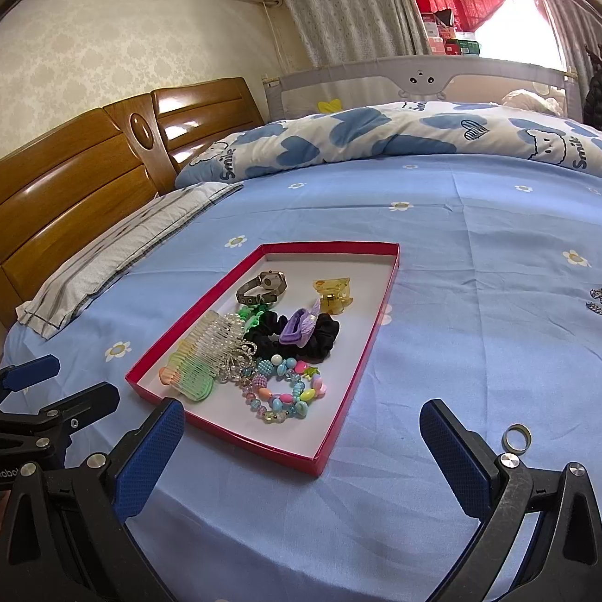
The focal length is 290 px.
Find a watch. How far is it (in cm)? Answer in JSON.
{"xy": [272, 283], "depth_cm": 35.8}
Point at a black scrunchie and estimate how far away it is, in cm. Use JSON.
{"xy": [321, 343], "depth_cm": 24.1}
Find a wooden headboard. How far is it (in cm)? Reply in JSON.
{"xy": [117, 136], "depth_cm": 80.2}
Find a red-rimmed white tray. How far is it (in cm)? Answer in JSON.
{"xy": [297, 444], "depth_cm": 19.0}
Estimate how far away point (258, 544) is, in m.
0.132
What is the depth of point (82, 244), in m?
0.774
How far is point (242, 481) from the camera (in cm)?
17.1
